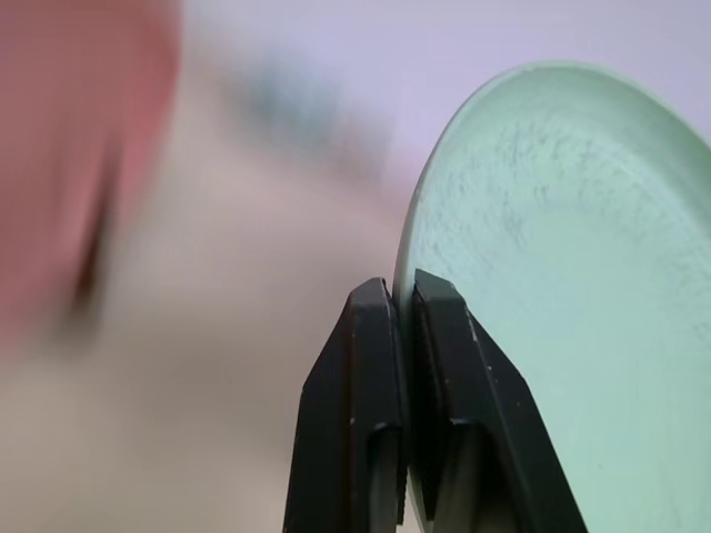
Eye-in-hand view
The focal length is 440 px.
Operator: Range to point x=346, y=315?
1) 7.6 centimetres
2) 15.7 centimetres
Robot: 1
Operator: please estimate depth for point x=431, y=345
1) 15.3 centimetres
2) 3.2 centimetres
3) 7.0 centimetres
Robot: 3
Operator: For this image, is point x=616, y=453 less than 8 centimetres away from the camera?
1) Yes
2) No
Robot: 2
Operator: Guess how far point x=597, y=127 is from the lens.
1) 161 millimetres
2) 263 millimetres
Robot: 1
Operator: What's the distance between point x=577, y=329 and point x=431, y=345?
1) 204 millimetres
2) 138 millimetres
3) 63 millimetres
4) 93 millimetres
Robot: 4
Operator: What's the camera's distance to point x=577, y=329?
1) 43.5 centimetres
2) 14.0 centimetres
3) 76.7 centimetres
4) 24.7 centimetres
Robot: 2
